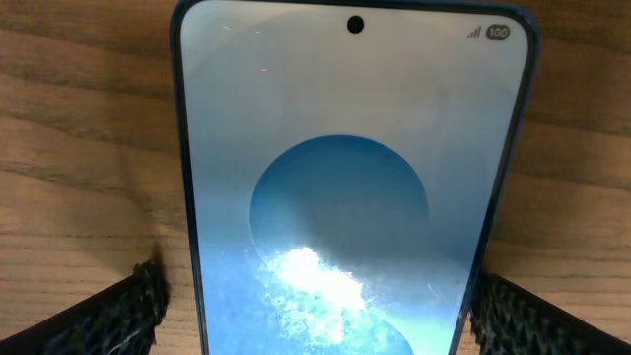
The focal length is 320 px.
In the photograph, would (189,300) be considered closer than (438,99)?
No

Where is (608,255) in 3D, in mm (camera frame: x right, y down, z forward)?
(83, 22, 90)

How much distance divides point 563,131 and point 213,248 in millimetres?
92

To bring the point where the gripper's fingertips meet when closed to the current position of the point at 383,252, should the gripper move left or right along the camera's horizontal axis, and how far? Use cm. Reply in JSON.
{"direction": "right", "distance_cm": 1.7}

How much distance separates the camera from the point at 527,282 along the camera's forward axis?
0.308ft

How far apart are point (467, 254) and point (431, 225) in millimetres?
14

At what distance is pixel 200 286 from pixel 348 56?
0.226 feet

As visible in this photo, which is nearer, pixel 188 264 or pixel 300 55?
pixel 300 55

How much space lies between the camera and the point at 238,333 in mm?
90

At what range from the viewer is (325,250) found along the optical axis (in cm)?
8.0

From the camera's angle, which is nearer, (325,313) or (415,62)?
(415,62)

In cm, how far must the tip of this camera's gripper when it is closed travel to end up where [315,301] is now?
1.0

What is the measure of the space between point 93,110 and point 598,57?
0.118 meters

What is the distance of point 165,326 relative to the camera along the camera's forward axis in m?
0.100

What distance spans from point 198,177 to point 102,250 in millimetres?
43

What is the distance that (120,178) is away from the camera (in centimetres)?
8.2

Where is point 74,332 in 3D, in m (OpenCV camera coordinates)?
(-0.049, 0.031, 0.064)

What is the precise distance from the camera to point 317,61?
2.54 inches

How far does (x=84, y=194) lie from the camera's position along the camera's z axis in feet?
0.275

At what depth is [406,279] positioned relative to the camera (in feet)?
0.274

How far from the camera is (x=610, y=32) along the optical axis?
0.070m

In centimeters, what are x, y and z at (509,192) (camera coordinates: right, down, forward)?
(5.0, 0.4, 8.4)

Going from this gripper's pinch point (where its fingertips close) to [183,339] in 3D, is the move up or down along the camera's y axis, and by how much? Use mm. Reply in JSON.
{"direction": "down", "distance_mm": 18}

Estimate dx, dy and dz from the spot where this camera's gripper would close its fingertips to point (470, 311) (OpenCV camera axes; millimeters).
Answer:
(48, 7, 3)

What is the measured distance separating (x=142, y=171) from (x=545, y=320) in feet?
0.328
